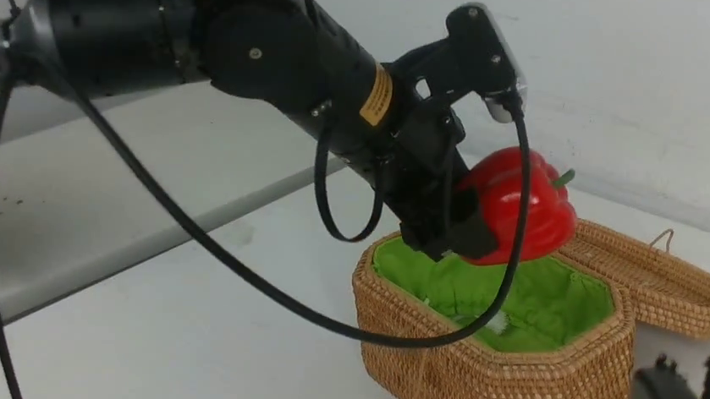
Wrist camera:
Which one is more distant from the lens: the spot at pixel (470, 85) or the spot at pixel (446, 283)?
A) the spot at pixel (446, 283)
B) the spot at pixel (470, 85)
Answer: A
Judging by depth only, is the spot at pixel (265, 155) nearer to the viewer than the spot at pixel (431, 127)?
A) No
B) Yes
Answer: A
how far is the spot at pixel (636, 237) from the spot at pixel (470, 85) in real life
A) 578 millimetres
B) 408 millimetres
Answer: A
